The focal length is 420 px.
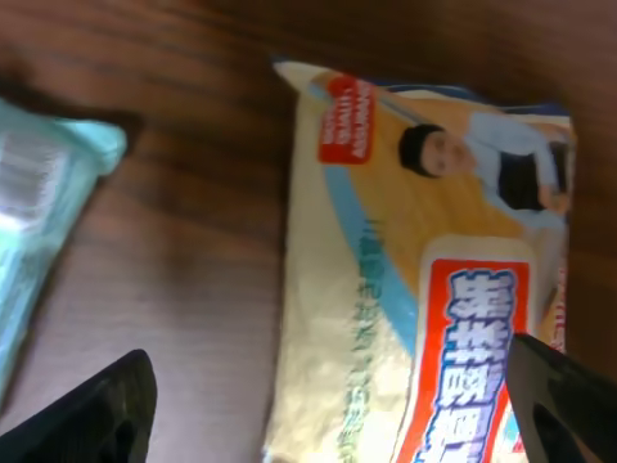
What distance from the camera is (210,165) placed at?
0.158 meters

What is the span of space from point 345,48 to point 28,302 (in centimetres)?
14.5

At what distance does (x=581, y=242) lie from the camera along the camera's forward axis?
0.203 metres

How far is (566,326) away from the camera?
20.3cm

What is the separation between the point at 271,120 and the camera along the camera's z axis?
6.43 inches

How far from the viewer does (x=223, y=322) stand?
161 mm

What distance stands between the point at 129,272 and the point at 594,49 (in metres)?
0.237

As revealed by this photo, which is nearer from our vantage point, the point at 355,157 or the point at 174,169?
the point at 355,157

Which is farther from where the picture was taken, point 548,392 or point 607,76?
point 607,76

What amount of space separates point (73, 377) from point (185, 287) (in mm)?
49

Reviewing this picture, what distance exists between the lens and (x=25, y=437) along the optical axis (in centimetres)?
6.3

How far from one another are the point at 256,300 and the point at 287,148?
61mm

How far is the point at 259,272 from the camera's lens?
0.538 feet

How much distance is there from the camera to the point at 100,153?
139 mm

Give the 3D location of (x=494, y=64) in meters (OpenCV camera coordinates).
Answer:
(0.085, -0.076, 0.187)

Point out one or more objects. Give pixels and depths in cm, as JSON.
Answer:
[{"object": "yellow packet", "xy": [427, 283], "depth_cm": 13.1}, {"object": "barcode", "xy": [22, 180], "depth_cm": 11.6}]

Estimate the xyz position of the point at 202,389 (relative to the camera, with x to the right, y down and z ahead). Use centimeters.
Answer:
(-4.0, 6.0, 16.0)

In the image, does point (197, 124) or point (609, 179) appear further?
point (609, 179)
